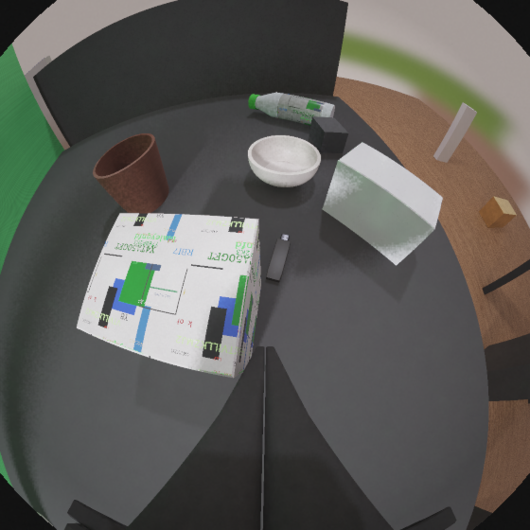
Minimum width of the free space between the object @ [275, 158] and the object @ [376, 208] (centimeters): 2.8
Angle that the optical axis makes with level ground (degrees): 64
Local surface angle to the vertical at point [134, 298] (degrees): 90
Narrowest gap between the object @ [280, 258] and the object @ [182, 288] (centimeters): 0.6
